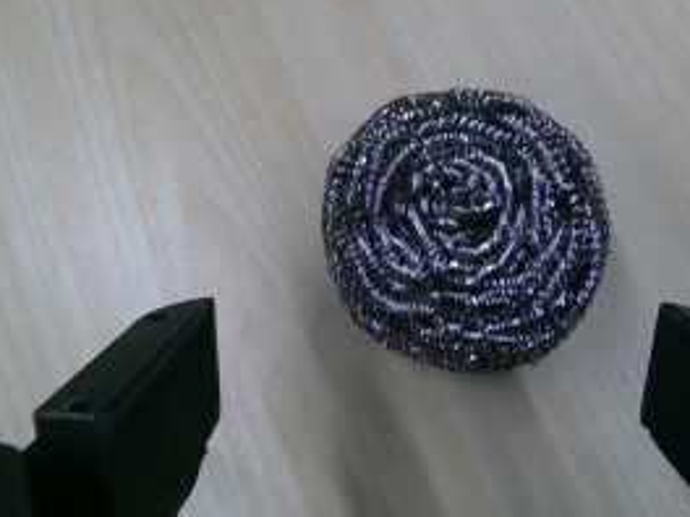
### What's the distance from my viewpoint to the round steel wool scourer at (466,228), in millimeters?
~107 millimeters

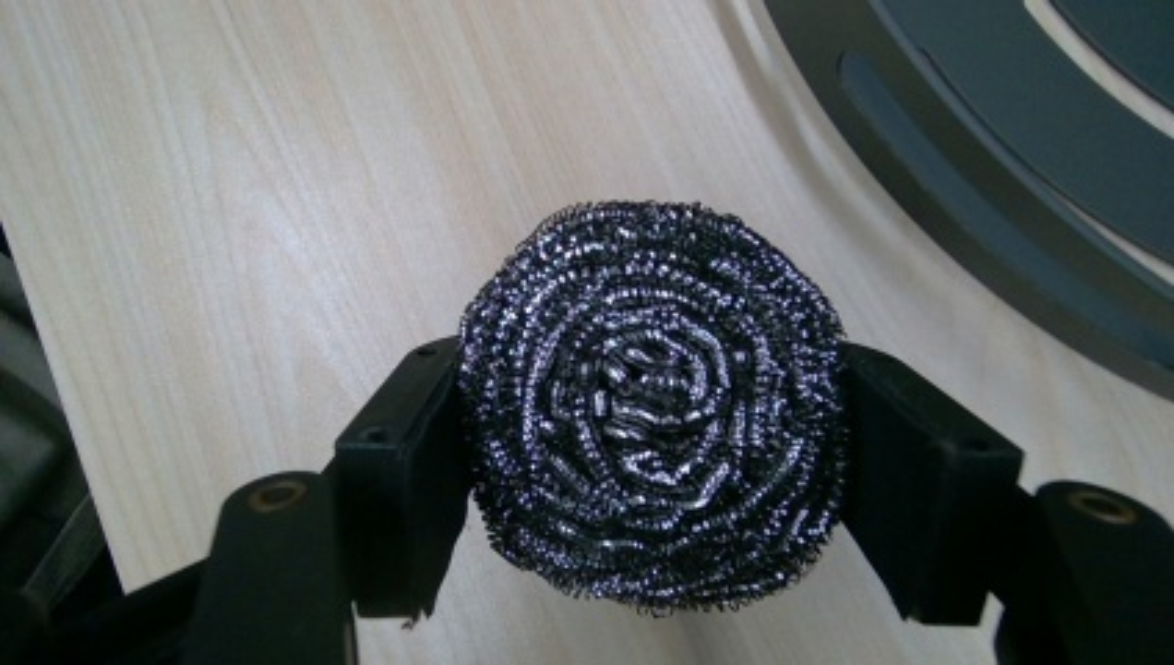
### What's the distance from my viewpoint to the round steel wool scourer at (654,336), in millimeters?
~81 millimeters

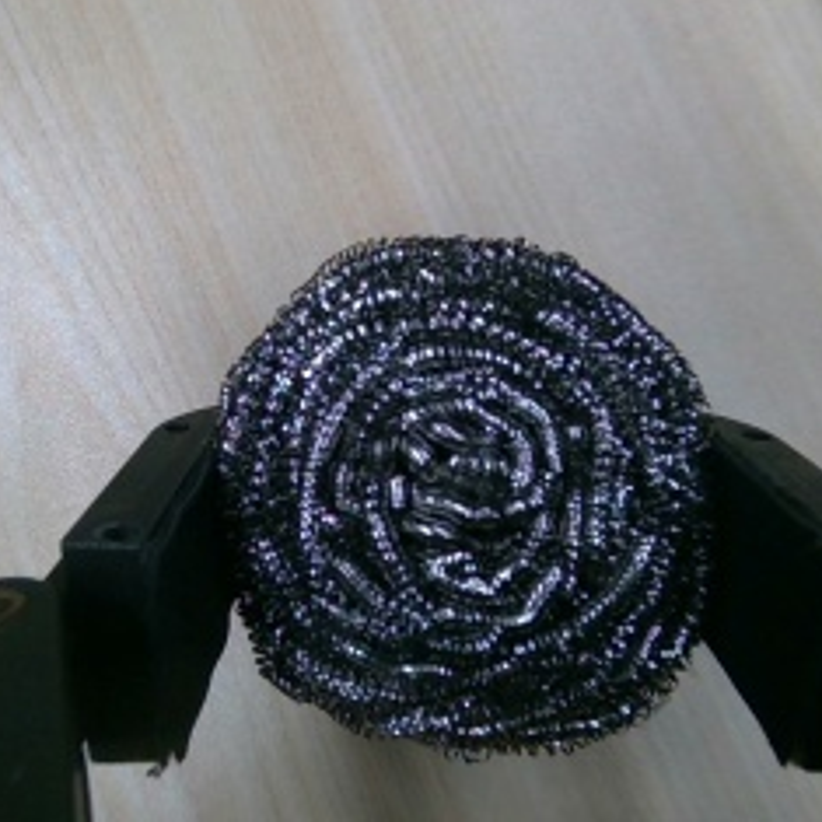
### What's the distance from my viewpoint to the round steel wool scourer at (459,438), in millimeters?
~80 millimeters

